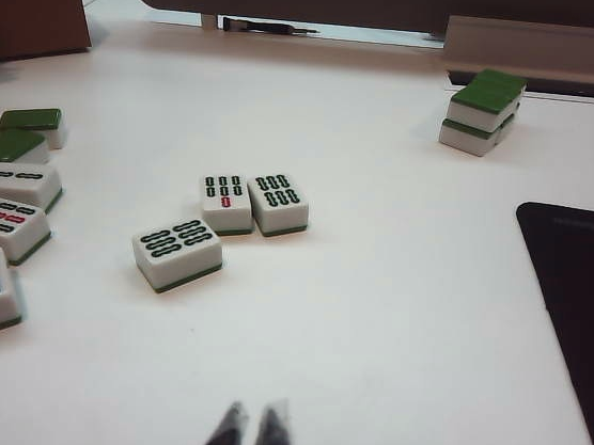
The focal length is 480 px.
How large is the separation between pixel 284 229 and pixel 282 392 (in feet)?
0.422

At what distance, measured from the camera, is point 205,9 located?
68.3cm

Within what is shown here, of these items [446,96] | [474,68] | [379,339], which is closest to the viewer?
[379,339]

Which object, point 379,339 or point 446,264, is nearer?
point 379,339

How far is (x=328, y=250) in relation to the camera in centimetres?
32.6

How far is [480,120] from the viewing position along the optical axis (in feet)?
1.411

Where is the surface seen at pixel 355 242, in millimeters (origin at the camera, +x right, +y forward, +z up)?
(40, 334, -14)

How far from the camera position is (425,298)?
0.964ft

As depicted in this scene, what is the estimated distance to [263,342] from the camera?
26.0 centimetres

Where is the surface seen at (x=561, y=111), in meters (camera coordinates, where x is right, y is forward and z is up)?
(0.293, 0.543, 0.123)

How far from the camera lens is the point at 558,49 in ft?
2.085

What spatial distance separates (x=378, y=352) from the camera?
0.258 m

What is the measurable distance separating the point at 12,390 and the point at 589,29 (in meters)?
0.717

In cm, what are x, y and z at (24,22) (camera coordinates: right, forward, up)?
(-30.4, 54.9, 22.2)

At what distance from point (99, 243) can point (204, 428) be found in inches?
6.14

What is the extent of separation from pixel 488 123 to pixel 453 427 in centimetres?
28.8

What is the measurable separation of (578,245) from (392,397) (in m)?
0.196

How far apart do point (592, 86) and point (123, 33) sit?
2.037 feet

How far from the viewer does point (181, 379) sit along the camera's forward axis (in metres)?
0.239

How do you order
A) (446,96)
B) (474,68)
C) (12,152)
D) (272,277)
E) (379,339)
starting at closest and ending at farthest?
(379,339) < (272,277) < (12,152) < (446,96) < (474,68)

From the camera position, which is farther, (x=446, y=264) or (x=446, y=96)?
(x=446, y=96)

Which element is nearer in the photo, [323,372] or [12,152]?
[323,372]

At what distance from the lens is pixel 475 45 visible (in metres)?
0.640
